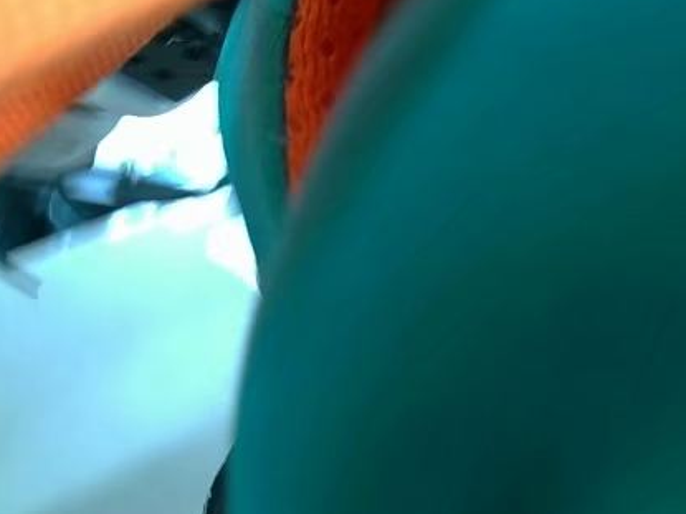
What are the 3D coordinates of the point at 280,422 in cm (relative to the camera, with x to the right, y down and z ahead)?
(-0.6, 1.7, 6.6)

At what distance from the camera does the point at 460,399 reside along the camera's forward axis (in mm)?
65

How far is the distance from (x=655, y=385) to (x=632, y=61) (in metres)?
0.031

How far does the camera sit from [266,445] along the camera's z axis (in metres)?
0.066

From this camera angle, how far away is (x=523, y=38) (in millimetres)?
63

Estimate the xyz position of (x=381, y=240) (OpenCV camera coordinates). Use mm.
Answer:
(4, -2, 63)

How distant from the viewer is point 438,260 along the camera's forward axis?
6.2 cm

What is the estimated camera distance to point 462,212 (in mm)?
61

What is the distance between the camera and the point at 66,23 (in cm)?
6.7

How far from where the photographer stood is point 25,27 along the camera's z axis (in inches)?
2.63

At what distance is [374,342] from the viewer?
64mm

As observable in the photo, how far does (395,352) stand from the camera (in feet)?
0.210

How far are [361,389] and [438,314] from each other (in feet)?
0.035

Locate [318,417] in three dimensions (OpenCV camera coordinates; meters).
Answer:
(-0.003, 0.016, 0.065)

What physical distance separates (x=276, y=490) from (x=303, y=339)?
1.5 cm

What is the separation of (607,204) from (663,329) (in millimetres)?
13

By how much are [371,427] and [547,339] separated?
0.063 ft
